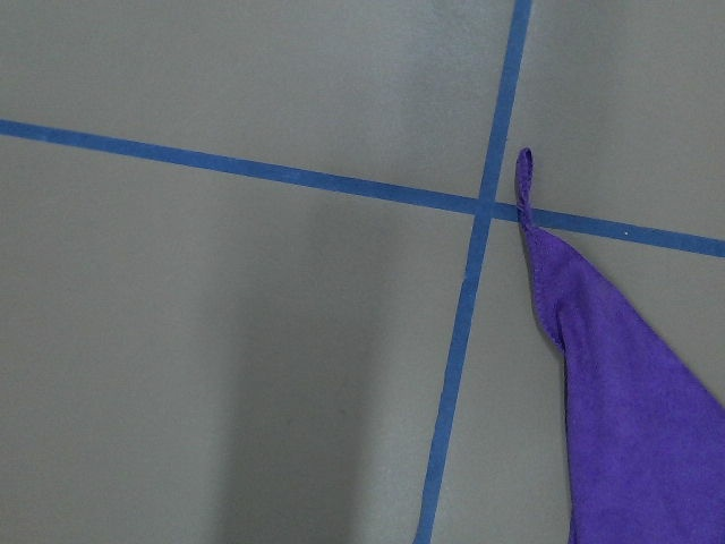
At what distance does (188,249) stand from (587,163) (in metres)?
0.251

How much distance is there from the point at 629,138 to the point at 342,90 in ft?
0.574

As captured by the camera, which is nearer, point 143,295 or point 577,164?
point 577,164

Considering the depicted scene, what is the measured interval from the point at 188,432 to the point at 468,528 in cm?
18.2

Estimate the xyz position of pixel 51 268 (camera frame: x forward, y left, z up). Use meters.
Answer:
(0.340, 0.203, 0.001)

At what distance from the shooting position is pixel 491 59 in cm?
31.9

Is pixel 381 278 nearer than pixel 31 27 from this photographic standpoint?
Yes

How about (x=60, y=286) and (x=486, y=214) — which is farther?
(x=60, y=286)

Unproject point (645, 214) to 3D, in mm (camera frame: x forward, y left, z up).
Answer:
(310, -167, 33)

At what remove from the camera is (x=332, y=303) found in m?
0.324

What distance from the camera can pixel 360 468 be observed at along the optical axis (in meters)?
0.320

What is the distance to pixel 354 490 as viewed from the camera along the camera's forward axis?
1.050 feet

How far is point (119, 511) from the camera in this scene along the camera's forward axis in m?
0.332

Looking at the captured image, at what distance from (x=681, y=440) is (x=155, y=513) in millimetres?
322

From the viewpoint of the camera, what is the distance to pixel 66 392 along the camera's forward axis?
337 mm

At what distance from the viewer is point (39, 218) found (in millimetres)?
341

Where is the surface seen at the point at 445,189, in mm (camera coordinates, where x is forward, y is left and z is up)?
(320, -50, 49)

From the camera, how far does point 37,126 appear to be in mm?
343

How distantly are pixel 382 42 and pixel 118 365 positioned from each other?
0.263 m

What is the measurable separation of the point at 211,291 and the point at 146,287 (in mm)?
42

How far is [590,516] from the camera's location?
30.3cm
